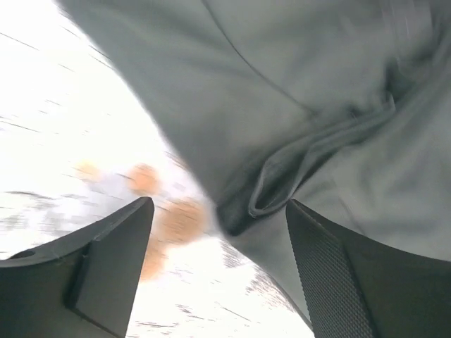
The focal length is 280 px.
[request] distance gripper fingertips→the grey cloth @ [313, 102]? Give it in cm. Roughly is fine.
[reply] 11 cm
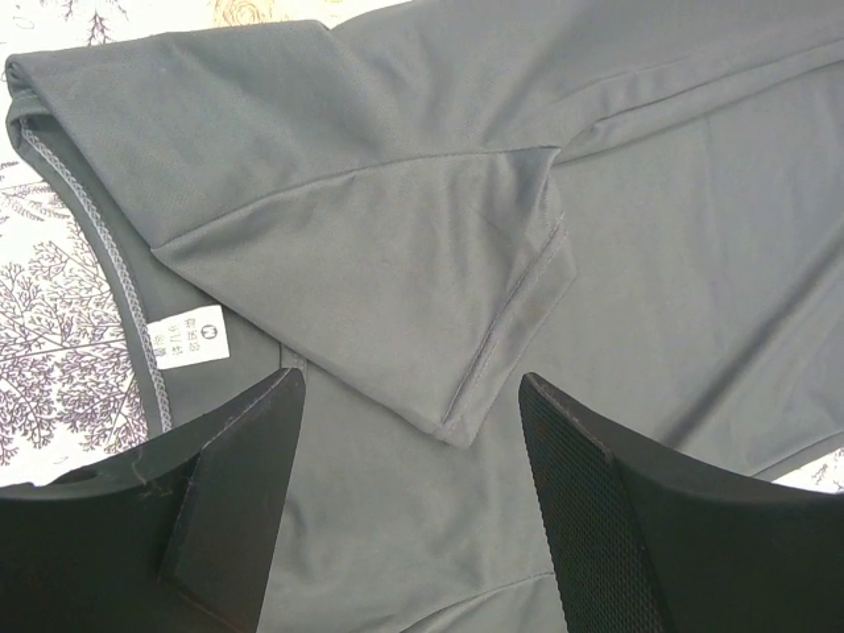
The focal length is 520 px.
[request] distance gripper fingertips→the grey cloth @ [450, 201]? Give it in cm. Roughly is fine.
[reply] 14 cm
